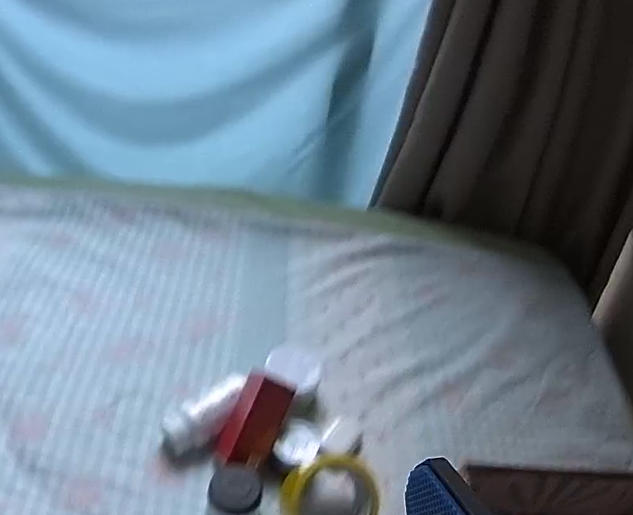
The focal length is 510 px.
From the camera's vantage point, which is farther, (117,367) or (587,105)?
(587,105)

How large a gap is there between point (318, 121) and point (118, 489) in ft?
2.890

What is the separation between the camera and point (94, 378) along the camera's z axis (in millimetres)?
557

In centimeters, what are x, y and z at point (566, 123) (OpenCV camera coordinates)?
(51.5, -27.5, 92.1)

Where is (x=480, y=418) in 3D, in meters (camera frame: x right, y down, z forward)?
(0.225, 0.202, 0.630)

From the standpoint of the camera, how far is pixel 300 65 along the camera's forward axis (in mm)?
1039

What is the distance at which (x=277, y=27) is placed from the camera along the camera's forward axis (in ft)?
3.241

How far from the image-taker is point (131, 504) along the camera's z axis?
1.461 feet

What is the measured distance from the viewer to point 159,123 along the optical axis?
1.087 m

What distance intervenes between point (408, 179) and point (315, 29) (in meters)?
0.361

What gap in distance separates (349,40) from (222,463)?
0.862 meters

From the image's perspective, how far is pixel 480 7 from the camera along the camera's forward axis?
0.776 meters

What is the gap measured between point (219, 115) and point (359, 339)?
2.084ft

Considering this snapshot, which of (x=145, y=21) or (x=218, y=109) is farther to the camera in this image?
(x=218, y=109)

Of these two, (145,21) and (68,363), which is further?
(145,21)

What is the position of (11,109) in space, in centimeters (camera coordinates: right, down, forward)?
(-69.9, -37.6, 102.1)

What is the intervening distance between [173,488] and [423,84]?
0.777m

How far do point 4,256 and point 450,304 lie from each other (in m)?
0.712

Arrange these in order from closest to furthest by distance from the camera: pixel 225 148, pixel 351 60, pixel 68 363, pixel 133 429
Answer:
1. pixel 133 429
2. pixel 68 363
3. pixel 351 60
4. pixel 225 148

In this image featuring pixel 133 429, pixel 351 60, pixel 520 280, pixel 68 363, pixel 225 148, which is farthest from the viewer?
pixel 225 148

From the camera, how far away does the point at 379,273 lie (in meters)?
0.829

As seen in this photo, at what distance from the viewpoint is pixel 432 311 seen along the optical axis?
78.1cm

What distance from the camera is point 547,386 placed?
0.702 m
